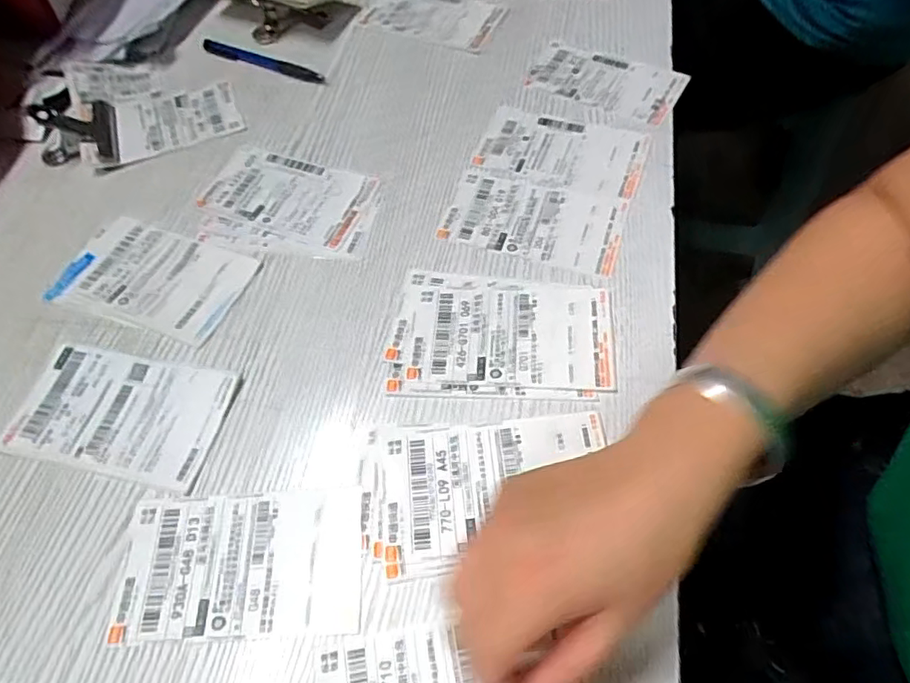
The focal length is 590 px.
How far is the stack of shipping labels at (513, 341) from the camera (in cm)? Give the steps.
Edges: (387, 334), (614, 340)
True size across the view ≈ 14.7 cm
Size in the image = √((614 − 387)² + (340 − 334)²) = 227 px
Distance = focal length × true size / size in the image = 590 × 14.7 / 227 = 38.2 cm
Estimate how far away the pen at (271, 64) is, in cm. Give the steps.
Edges: (202, 44), (325, 80)
True size across the view ≈ 12.0 cm
Size in the image = √((325 − 202)² + (80 − 44)²) = 128 px
Distance = focal length × true size / size in the image = 590 × 12.0 / 128 = 55.3 cm
